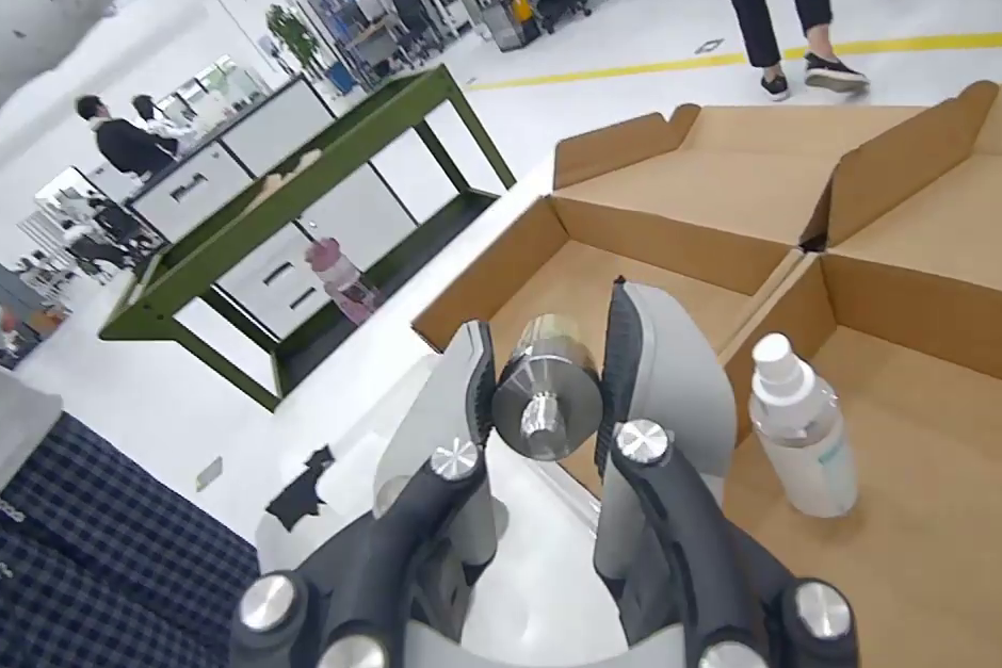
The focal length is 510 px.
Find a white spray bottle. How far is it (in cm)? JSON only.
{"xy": [803, 434], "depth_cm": 22.1}
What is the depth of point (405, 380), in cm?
41.4
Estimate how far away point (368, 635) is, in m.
0.061
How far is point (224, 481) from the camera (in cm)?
186.7
